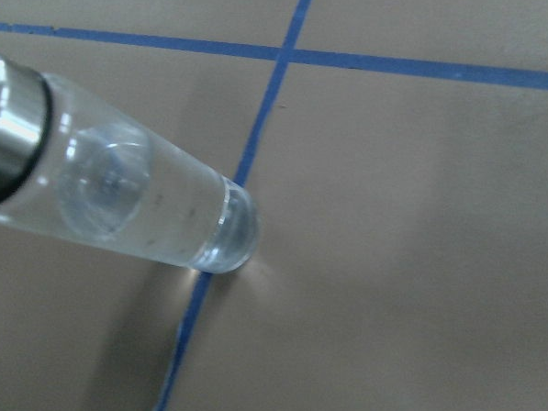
what depth is pixel column 207, row 129 at
a: 9.8 centimeters
b: 20.9 centimeters
c: 30.6 centimeters
d: 14.3 centimeters
Answer:
c
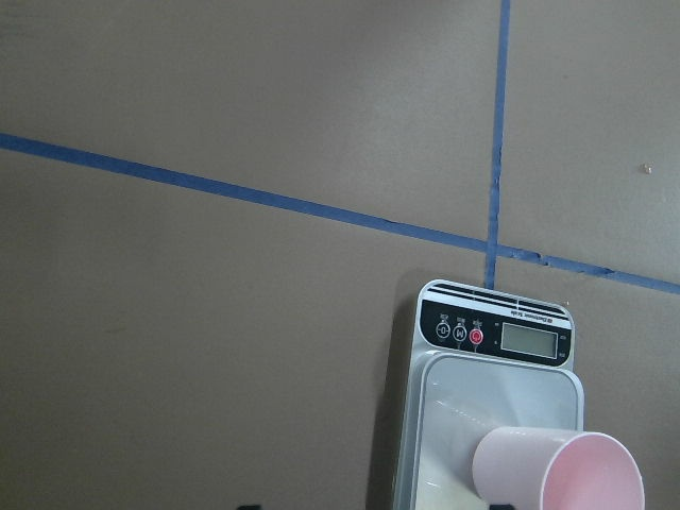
what depth is pixel column 41, row 488 at
a: 3.2 centimeters
b: 6.7 centimeters
c: 29.3 centimeters
d: 14.0 centimeters
Answer:
c
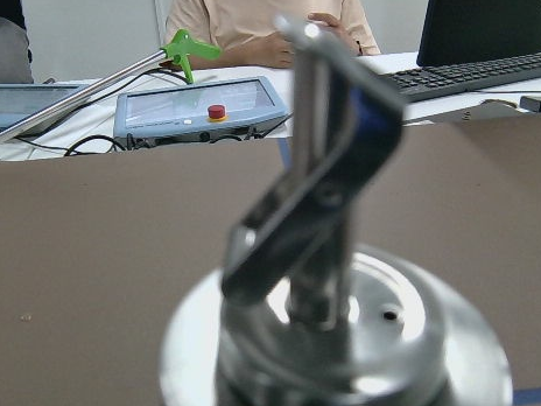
what depth is pixel column 431, row 8 at
a: 214.2 centimeters
b: 122.3 centimeters
c: 39.9 centimeters
d: 69.8 centimeters
Answer:
d
